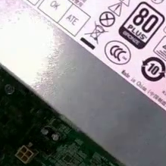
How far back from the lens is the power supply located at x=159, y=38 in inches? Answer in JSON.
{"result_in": 3.4}

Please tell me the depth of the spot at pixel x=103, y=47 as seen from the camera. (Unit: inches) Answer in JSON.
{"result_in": 3.5}

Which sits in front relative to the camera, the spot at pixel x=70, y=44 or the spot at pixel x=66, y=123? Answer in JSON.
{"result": "spot at pixel x=70, y=44"}

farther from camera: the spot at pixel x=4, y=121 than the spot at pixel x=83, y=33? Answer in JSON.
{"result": true}

